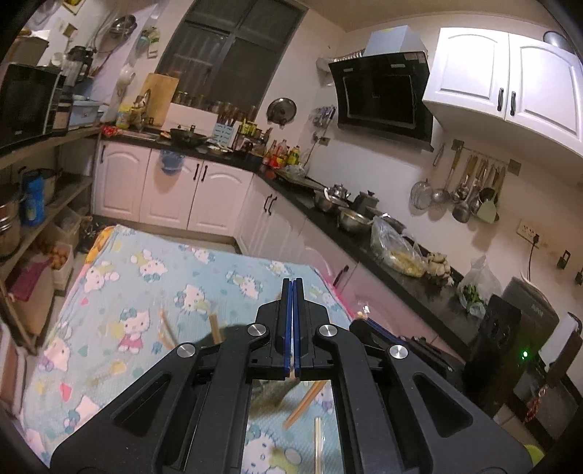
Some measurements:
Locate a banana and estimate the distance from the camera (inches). not in frame
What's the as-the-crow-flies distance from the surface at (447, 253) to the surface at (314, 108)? 76.0 in
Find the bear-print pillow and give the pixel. not visible
